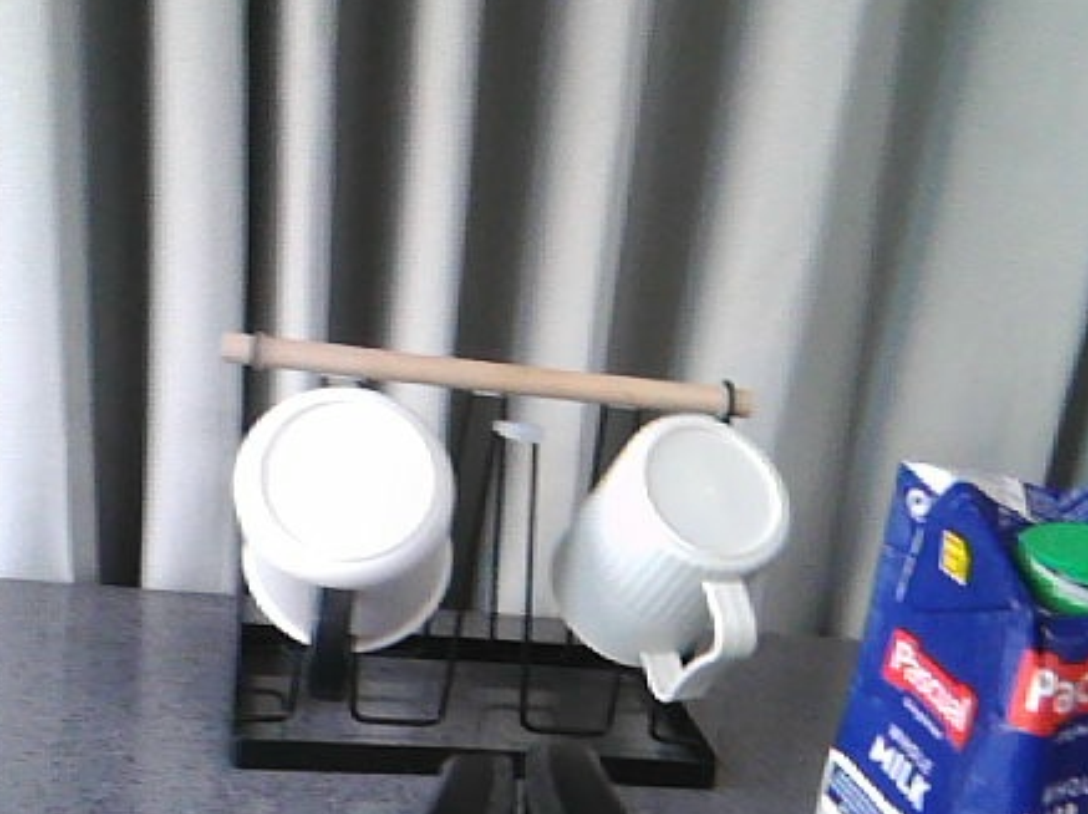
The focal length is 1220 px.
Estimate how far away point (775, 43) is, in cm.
67.1
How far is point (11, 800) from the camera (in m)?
0.48
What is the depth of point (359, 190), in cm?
66.7
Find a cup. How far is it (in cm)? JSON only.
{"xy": [685, 514], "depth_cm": 50.0}
